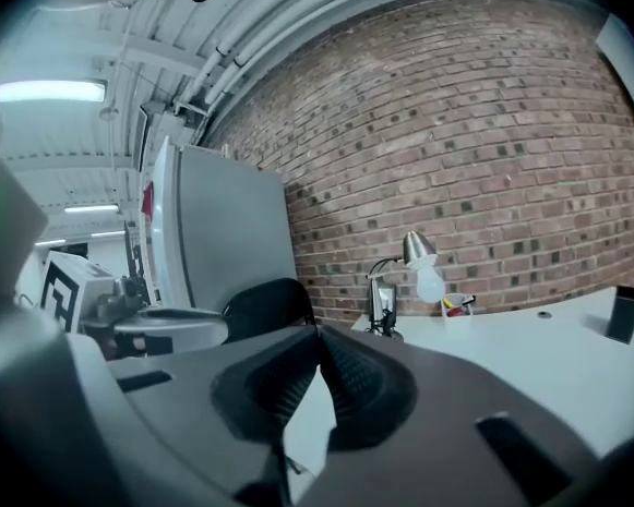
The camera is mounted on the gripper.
What is the direct line distance between the surface at (x=350, y=248) and the lamp seen at (x=417, y=258) (inches)? A rough figure will do.
=> 18
What is the direct line distance between the surface at (x=437, y=330) and the surface at (x=163, y=238) (inches)? A rough figure will do.
=> 35
What is the direct line distance between the surface at (x=249, y=231) and the surface at (x=214, y=196) (inches)? A rough figure will do.
=> 7
What is the direct line distance between the surface at (x=270, y=231) and the surface at (x=430, y=158) (inches)? A rough figure will do.
=> 28
How far back from the lens is the surface at (x=270, y=231) (inches)? A rough figure will do.
=> 28
Give me the depth of the surface at (x=163, y=238). [inches] A rough figure will do.
=> 14
Can you tell me whether the lamp seen at (x=417, y=258) or the surface at (x=214, y=196) is closer to the camera?
=> lamp seen at (x=417, y=258)
Tell me if the surface at (x=350, y=248) is nearer to the camera than 60 inches.
=> Yep.
